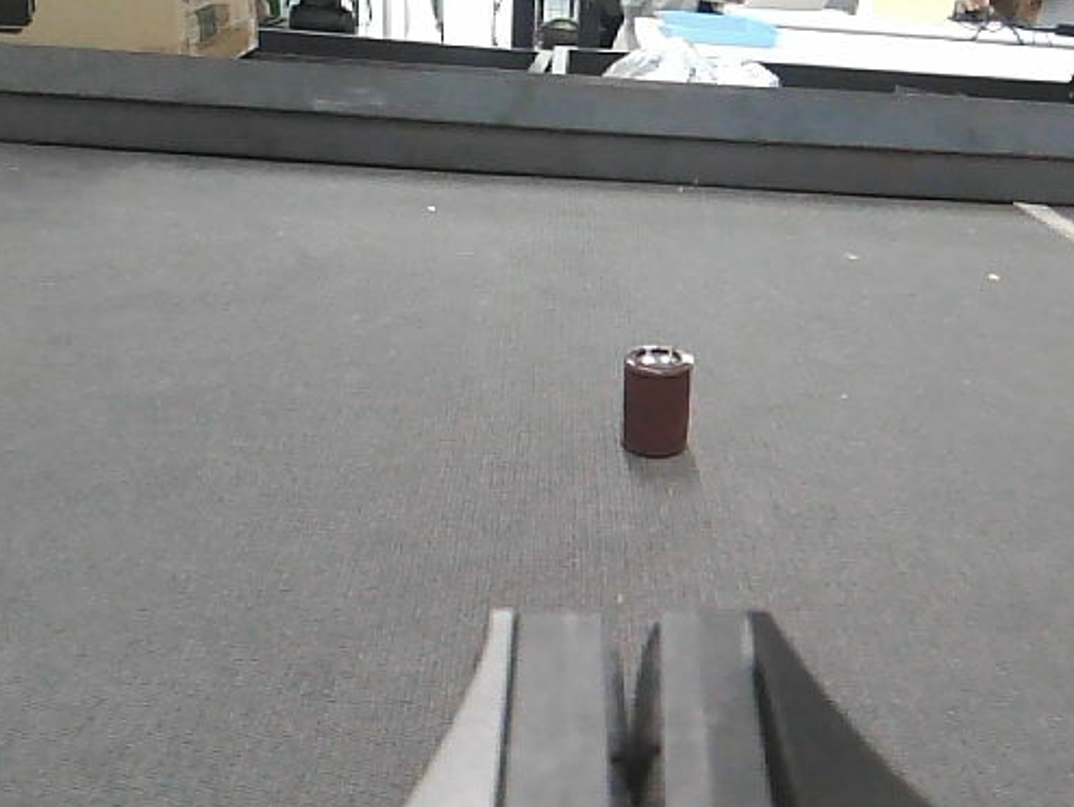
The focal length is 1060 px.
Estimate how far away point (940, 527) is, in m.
0.438
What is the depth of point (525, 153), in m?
0.896
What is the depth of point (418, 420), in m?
0.495
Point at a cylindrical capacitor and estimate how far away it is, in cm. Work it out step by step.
Pixel: (657, 368)
Endpoints: (655, 456), (659, 347)
Size in the image = √((659 - 655)² + (456 - 347)²) = 109 px
Real size ≈ 4.8 cm
Depth = focal length × real size / size in the image = 1060 × 4.8 / 109 = 46.7 cm
